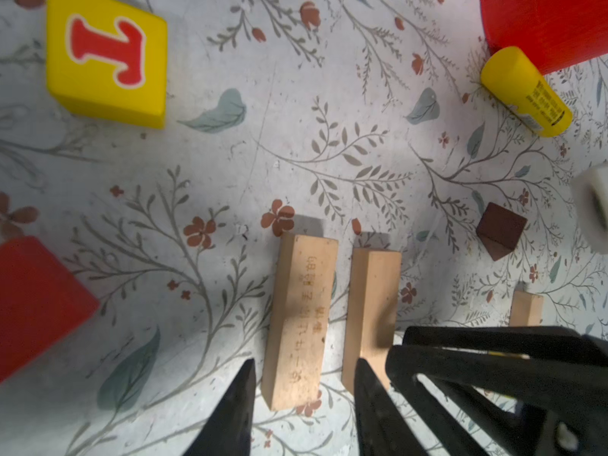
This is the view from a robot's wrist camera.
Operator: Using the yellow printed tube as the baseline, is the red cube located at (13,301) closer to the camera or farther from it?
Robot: closer
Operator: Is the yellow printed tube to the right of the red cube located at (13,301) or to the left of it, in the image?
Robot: right
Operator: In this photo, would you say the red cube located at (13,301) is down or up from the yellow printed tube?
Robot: down
